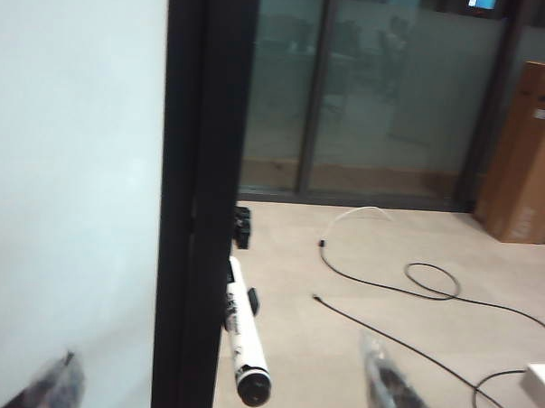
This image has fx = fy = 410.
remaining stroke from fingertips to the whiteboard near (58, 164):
10.5 cm
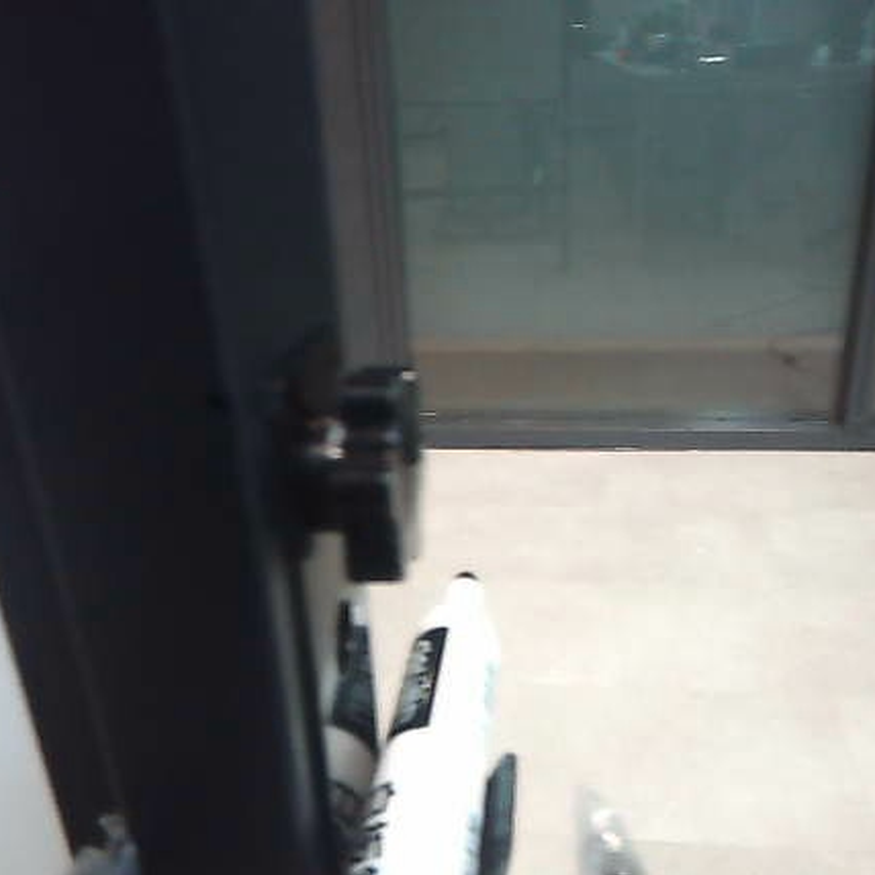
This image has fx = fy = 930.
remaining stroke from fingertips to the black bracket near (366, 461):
1.4 cm
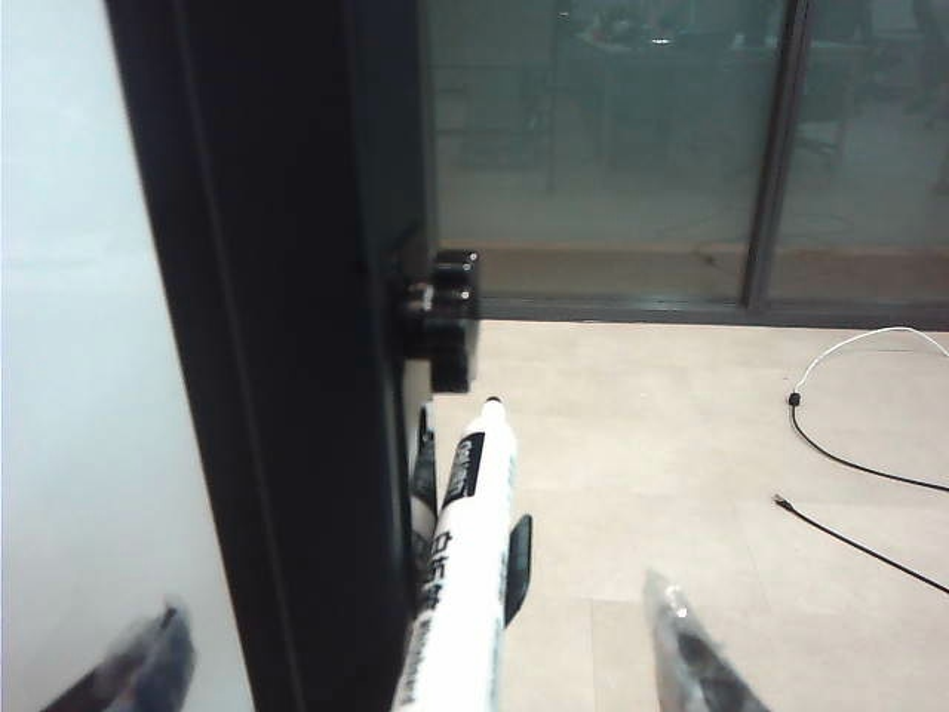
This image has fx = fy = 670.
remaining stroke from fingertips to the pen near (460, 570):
1.9 cm
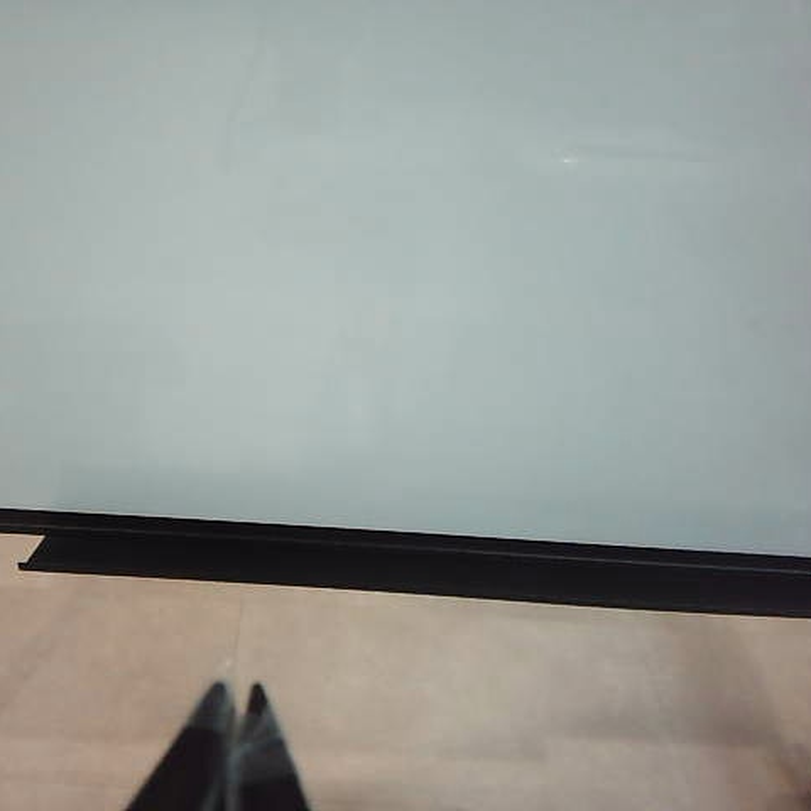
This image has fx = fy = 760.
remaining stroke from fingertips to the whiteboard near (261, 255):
41.8 cm
